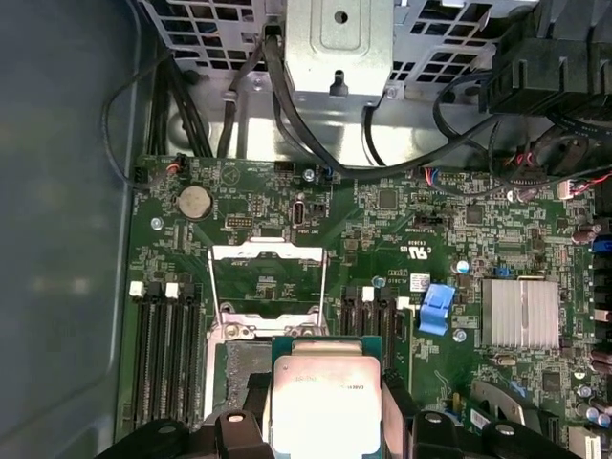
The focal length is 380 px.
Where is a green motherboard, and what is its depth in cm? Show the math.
Position in the image: (394, 234)
Edge pixels: (125, 298), (589, 304)
Apparent span = √((589 − 125)² + (304 − 298)²) = 464 px
True span ≈ 29.7 cm
Distance from the camera = focal length × true span ÷ apparent span = 380 × 29.7 ÷ 464 = 24.3 cm
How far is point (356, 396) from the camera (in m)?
0.148
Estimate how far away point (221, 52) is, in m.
0.233
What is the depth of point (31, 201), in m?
0.146
